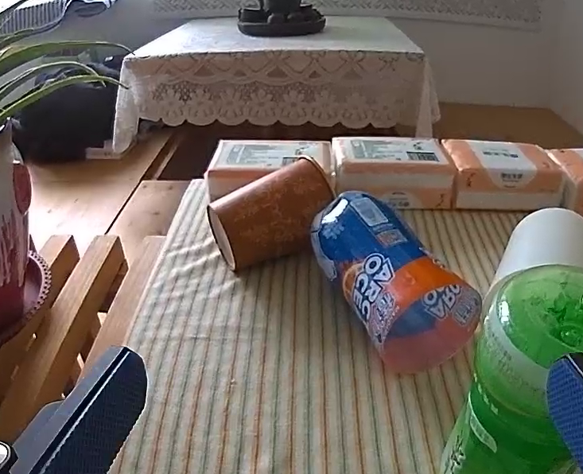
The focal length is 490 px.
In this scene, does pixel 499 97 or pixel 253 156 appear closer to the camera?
pixel 253 156

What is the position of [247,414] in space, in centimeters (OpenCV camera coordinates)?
(-2.6, 9.9, 26.1)

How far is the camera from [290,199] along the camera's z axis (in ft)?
1.164

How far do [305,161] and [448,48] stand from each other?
1551 mm

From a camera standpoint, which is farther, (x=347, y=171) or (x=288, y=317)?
(x=347, y=171)

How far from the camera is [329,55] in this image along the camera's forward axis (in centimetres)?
103.9

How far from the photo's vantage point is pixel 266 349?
304mm

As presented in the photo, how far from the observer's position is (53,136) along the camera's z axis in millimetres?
1309

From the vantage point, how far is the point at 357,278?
0.291 meters

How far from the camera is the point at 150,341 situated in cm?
30.9

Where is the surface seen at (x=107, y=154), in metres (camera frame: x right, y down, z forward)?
(-0.534, -0.228, 1.330)

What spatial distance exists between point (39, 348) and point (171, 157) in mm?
1111

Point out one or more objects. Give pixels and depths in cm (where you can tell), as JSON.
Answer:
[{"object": "green bottle", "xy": [536, 395]}, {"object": "white cup", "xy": [556, 249], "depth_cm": 26.2}]

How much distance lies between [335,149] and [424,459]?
0.322m

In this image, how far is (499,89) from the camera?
1732mm

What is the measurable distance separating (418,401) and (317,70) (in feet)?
3.028

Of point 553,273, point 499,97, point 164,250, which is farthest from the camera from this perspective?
point 499,97

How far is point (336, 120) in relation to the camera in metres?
1.117
